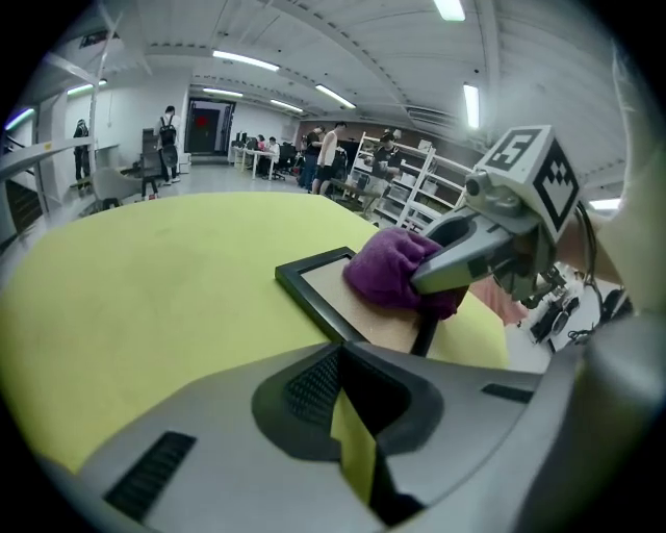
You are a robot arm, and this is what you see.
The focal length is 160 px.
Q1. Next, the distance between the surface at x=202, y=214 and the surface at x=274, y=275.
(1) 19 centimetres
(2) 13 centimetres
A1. (1)

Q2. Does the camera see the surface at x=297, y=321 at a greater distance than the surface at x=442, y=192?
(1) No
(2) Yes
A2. (1)

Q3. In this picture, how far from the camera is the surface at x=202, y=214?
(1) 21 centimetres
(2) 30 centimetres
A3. (1)

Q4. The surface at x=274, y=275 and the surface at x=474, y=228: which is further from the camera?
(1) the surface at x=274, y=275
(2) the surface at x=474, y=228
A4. (1)

